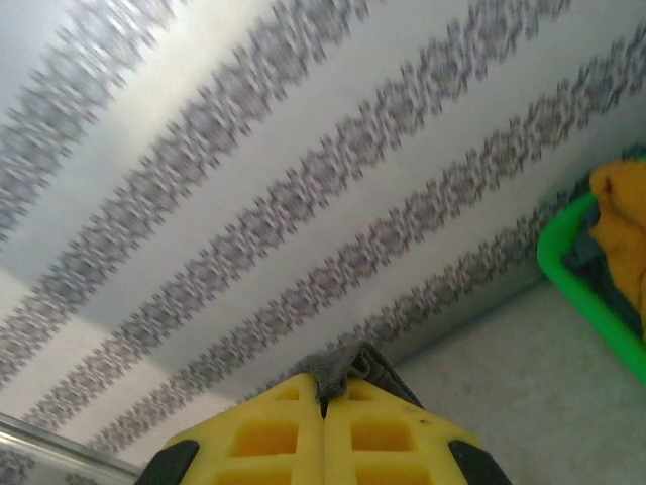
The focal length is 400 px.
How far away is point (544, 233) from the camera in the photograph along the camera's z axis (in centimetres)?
50.2

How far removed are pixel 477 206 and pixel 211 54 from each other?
37.8 centimetres

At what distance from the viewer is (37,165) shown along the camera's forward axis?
485 mm

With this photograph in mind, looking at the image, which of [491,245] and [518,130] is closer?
[518,130]

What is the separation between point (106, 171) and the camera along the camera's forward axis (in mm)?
493

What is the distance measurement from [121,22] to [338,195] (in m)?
0.30

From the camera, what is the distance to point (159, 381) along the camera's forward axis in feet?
2.39

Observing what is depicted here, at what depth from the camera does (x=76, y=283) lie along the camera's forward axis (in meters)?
0.59

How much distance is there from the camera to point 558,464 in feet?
1.41

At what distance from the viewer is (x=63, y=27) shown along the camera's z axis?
40.2 cm

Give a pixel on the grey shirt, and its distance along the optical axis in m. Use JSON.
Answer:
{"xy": [343, 362], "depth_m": 0.091}

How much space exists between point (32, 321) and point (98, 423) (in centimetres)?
28.9

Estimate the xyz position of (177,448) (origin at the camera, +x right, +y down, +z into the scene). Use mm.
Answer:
(-23, 31, 62)

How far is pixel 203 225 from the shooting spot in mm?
543

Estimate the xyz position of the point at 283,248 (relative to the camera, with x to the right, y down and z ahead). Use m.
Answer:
(-0.057, 0.002, 0.567)

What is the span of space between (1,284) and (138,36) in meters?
0.44

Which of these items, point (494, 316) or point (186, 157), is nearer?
point (186, 157)
